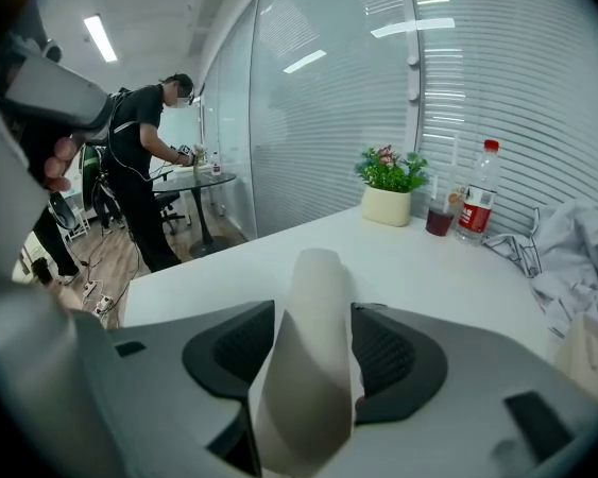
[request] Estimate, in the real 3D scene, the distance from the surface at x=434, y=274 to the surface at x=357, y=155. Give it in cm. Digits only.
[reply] 45.4
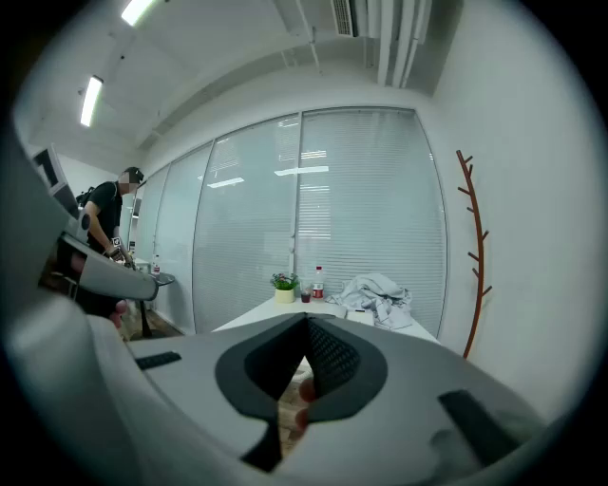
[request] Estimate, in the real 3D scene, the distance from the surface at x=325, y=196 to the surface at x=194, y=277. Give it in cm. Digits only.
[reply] 149.3
